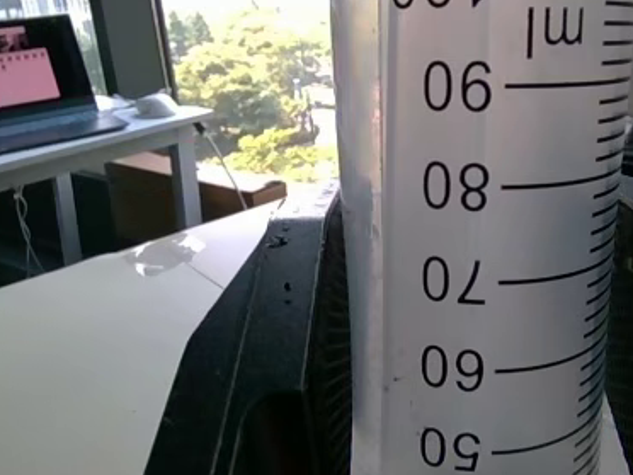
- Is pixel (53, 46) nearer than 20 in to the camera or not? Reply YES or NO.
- NO.
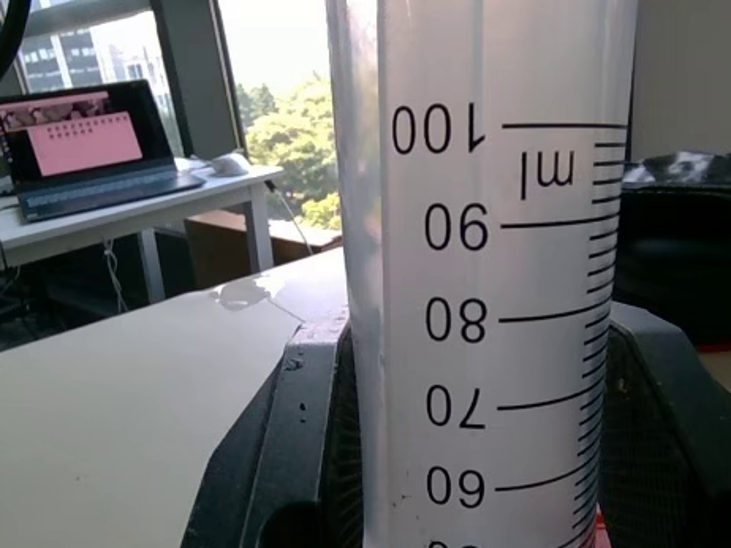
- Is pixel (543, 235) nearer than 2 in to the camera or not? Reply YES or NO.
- NO.
